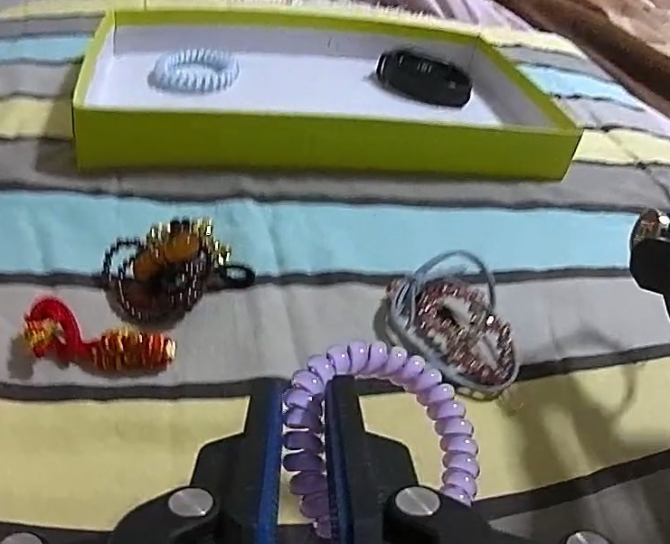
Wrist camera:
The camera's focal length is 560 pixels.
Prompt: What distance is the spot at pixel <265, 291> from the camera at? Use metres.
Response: Estimated at 0.212 metres.

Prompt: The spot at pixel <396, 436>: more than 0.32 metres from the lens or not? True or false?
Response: false

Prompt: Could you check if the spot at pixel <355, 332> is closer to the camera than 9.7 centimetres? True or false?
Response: false

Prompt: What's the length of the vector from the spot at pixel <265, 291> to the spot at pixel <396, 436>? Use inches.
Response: Just about 2.9 inches.

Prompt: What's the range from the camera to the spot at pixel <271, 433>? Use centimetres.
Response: Estimated at 9.3 centimetres.

